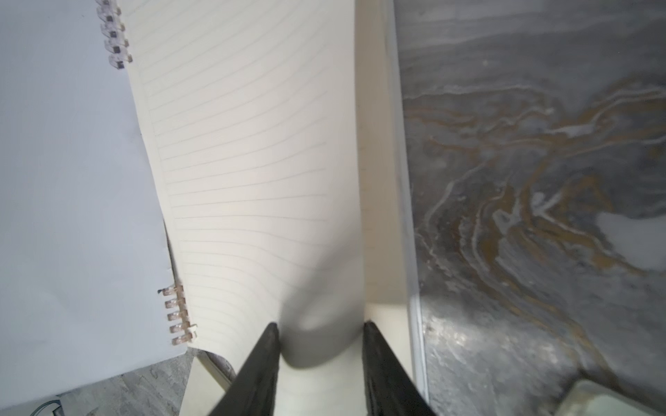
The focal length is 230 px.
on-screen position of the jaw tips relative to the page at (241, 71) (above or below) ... below
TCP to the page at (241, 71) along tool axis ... 5.4 centimetres
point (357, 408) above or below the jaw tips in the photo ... below
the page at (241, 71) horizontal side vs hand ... left
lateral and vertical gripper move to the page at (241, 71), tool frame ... left: 3.7 centimetres and up: 9.1 centimetres
